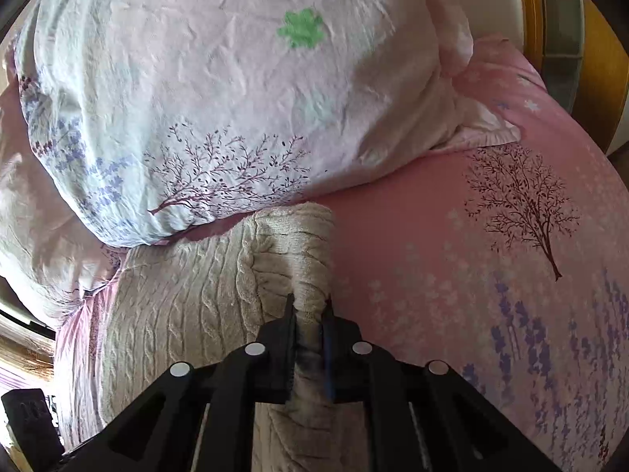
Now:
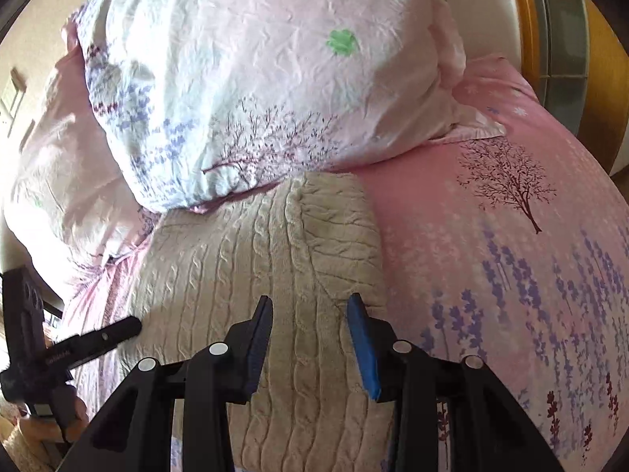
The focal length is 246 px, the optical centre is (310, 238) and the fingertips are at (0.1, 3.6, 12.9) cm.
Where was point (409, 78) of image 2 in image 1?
[401, 72]
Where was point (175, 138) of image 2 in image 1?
[112, 179]
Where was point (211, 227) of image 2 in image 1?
[168, 271]
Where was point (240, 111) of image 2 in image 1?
[174, 141]
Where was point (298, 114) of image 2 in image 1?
[248, 139]
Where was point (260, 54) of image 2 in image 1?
[186, 62]
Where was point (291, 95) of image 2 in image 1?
[235, 114]
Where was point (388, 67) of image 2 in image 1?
[373, 59]
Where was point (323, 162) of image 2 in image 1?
[291, 193]
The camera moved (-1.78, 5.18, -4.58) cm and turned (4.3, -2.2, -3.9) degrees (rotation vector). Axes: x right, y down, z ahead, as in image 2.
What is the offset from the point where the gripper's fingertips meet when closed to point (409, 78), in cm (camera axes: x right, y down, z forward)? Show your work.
Match in image 1: (401, 72)
Lens distortion: too large to triangulate
Depth by eye ≈ 17.1 cm
Right of the camera ≈ 8.8 cm
Down from the camera ≈ -14.2 cm
From the fingertips = (right, down, depth) - fingertips = (8.8, -14.2, 17.1) - (0.1, 3.6, 12.9) = (8.7, -17.8, 4.2) cm
Between the fingers? no
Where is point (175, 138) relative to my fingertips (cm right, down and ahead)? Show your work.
Match in image 1: (112, 179)
Lens distortion: noticeable, but triangulation still works here
Without the rotation = (112, 179) rotated by (-4.3, 2.2, 3.9) degrees = (134, 187)
Shift in y = 187 - 138 = 49 px
Pixels from centre = 187 - 238 = -51 px
Depth = (focal length × move down - pixels from centre × move ahead) / shift = (246 × 5.18 - (-51) × (-4.58)) / 49 = (1274.28 - 233.58) / 49 = 1040.7 / 49 = 21.2 cm
Right of the camera ≈ -14.0 cm
Down from the camera ≈ -10.4 cm
From the fingertips = (right, down, depth) - fingertips = (-14.0, -10.4, 21.2) - (0.1, 3.6, 12.9) = (-14.1, -14.0, 8.3) cm
Between the fingers? no
